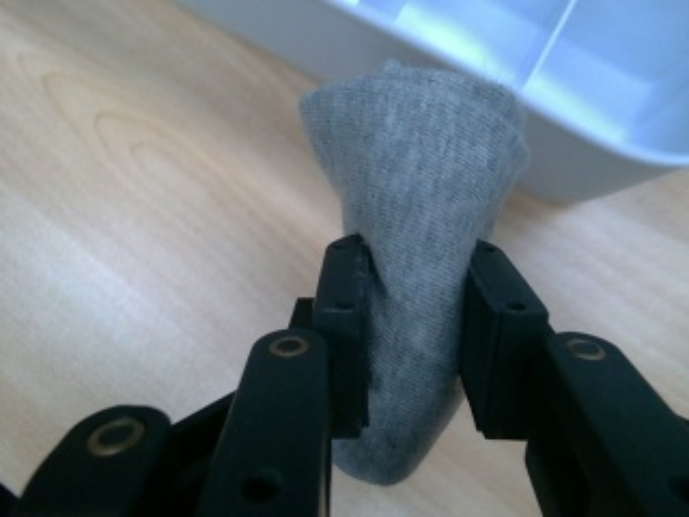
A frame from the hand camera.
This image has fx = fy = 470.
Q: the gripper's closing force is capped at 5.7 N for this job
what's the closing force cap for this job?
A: 5.7 N
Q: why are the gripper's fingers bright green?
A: they're not green, the gripper's fingers are black.
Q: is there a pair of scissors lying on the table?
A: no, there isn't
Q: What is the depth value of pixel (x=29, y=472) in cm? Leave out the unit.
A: 19.7
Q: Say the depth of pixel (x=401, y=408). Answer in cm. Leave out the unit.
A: 8.7
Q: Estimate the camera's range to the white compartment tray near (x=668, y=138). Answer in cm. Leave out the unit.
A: 17.6
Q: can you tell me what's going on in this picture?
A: a black two-fingered gripper is holding a bunched grey knit cloth over a light wood surface, next to a pale divided tray.
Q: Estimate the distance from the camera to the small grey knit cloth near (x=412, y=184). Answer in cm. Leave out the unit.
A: 7.5
